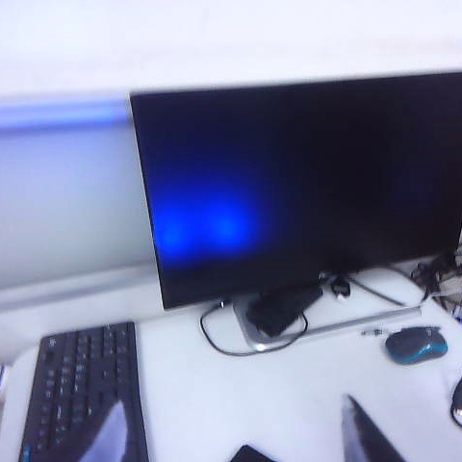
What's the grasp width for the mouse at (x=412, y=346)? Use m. about 0.054 m
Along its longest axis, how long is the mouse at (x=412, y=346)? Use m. about 0.091 m
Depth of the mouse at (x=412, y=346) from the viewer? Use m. about 0.686 m
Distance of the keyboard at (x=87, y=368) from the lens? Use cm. about 64.9 cm
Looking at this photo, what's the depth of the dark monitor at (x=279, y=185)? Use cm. about 63.2 cm
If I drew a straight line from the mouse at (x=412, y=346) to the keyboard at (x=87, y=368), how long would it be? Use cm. about 49.5 cm
